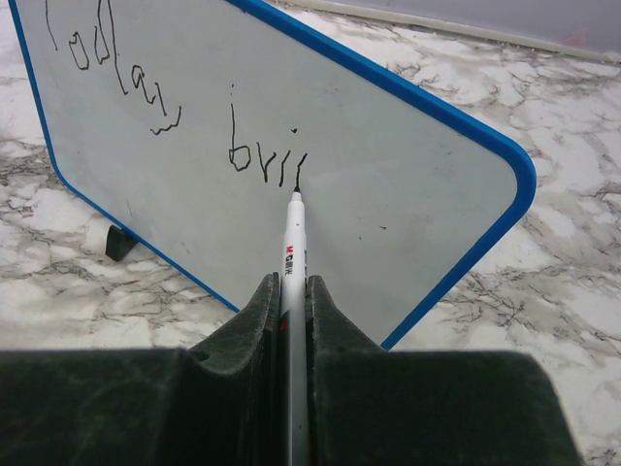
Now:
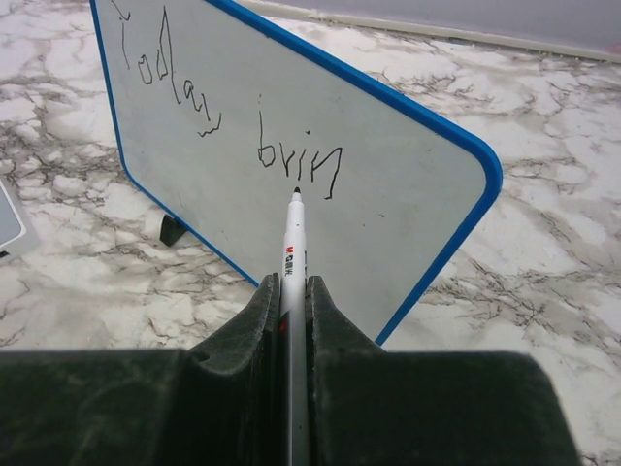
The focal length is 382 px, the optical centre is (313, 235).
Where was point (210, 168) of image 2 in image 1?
[165, 172]
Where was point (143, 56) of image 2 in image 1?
[75, 34]
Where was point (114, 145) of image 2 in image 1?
[41, 142]
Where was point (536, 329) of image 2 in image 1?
[517, 328]
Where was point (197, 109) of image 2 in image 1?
[149, 101]
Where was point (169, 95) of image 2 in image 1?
[112, 84]
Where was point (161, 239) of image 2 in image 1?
[107, 253]
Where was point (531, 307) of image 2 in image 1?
[511, 305]
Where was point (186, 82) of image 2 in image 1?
[135, 67]
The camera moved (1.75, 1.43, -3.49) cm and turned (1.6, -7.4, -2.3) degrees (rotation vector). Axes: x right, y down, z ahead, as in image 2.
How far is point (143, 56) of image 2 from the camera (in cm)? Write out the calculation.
Match in image 1: (75, 34)
Lens distortion: small
With the camera's turn undone = (75, 34) rotated by (-1.6, 7.4, 2.3) degrees = (149, 52)
Disparity in x = 149 - 143 = 6 px, too small to triangulate
Depth ≈ 26.4 cm
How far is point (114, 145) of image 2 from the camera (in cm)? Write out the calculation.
Match in image 1: (41, 142)
Lens distortion: small
With the camera's turn undone = (41, 142) rotated by (-1.6, 7.4, 2.3) degrees = (114, 151)
Disparity in y = 151 - 145 = 6 px, too small to triangulate
Depth ≈ 42.7 cm
